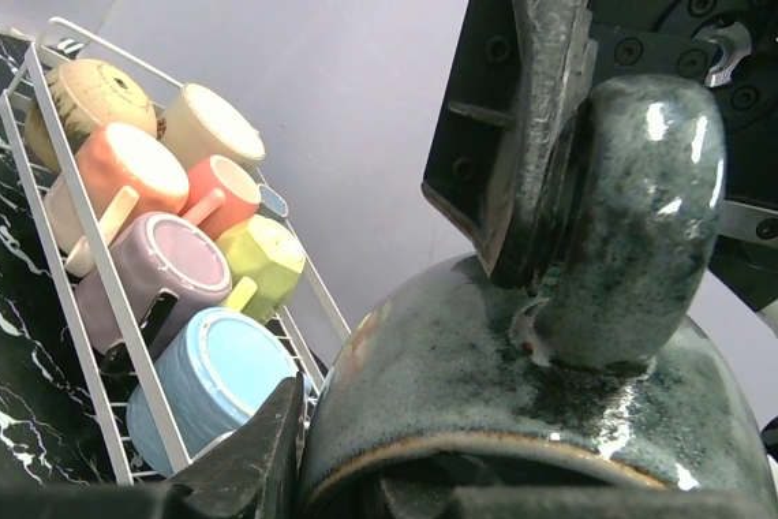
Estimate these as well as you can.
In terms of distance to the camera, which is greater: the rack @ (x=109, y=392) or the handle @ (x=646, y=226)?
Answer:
the rack
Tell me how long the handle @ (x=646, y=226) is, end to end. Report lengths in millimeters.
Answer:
42 mm
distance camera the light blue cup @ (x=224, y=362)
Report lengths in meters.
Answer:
0.334 m
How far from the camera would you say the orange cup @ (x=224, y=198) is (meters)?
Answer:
0.456 m
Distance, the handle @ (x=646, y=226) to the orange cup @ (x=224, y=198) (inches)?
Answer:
16.6 in
